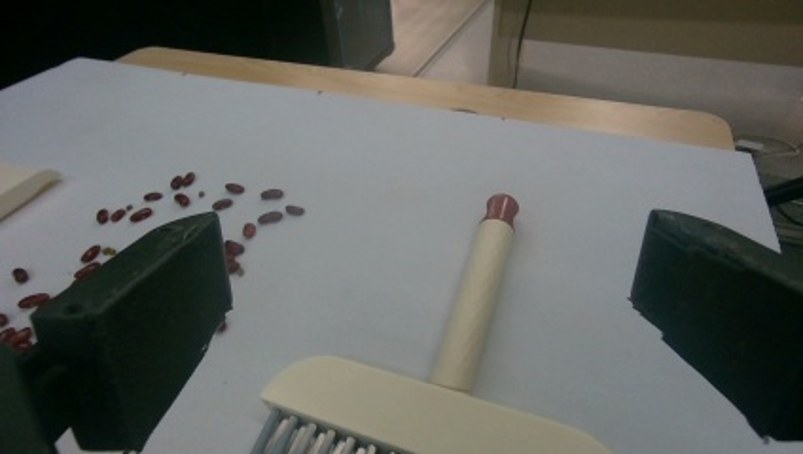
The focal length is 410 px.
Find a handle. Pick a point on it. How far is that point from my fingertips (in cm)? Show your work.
Where the fingertips would meet: at (433, 250), depth ~ 11.2 cm
Handle: at (453, 375), depth ~ 19.8 cm
Forward = object depth - fingertip depth = 19.8 - 11.2 = 8.6 cm
Right of the fingertips ~ 1.7 cm
Down from the fingertips ~ 6.5 cm
Straight-line distance = sqrt(forward**2 + right**2 + down**2) = sqrt(8.6**2 + 1.7**2 + 6.5**2) = 10.9 cm
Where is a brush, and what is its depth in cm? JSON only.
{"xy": [349, 409], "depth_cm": 18.3}
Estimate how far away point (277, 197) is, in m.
0.326
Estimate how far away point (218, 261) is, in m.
0.084
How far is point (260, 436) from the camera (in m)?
0.191
